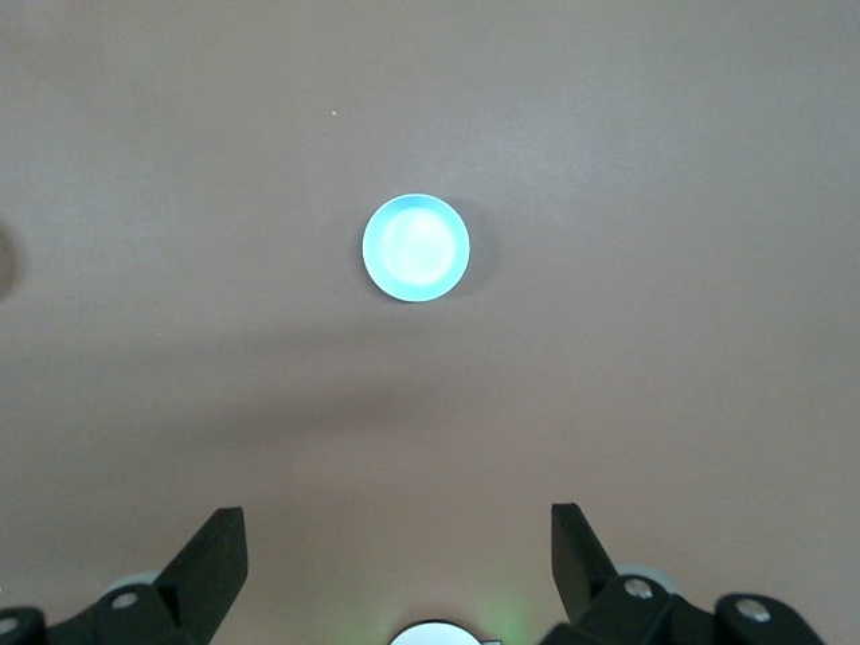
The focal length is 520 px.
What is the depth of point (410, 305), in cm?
63.1
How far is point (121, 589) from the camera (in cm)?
10.6
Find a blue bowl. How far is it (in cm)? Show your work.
Pixel: (417, 235)
Opposite edges: (416, 194), (416, 301)
Size in the image = 301 - 194 = 107 px
Physical size ≈ 12.1 cm
Distance = focal length × physical size / size in the image = 520 × 12.1 / 107 = 58.8 cm
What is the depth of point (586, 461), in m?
0.663
